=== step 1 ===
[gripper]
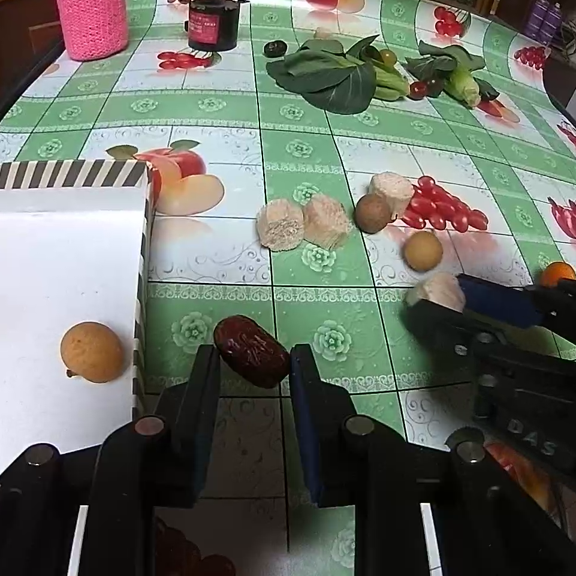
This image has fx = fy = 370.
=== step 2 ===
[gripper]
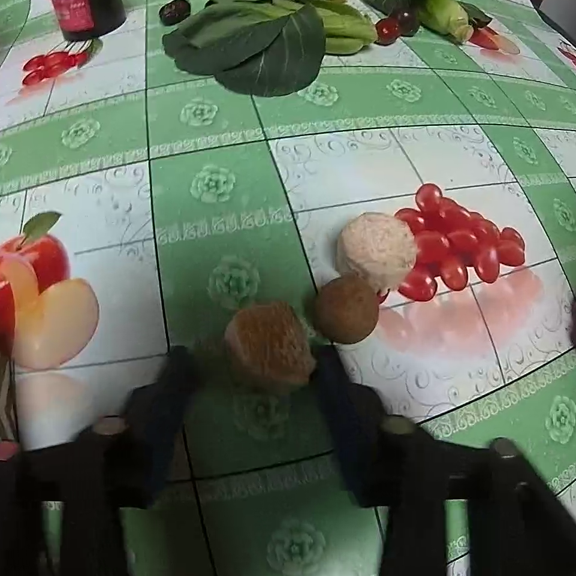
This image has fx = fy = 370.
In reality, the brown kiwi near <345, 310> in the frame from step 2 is 2.4cm wide.
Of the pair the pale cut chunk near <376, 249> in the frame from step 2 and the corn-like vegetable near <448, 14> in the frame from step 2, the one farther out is the corn-like vegetable.
